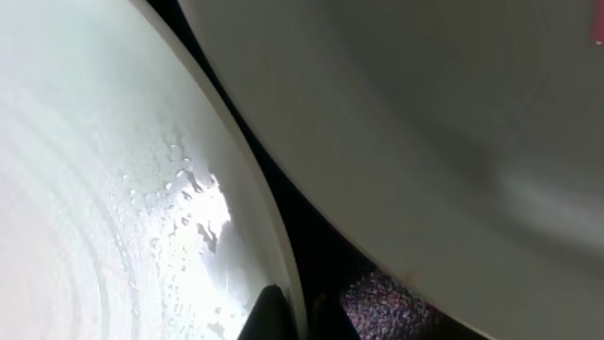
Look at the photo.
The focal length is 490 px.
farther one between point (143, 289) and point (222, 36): Point (143, 289).
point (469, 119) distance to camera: 0.086 m.
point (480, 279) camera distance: 0.092 m.
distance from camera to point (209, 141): 0.094 m.
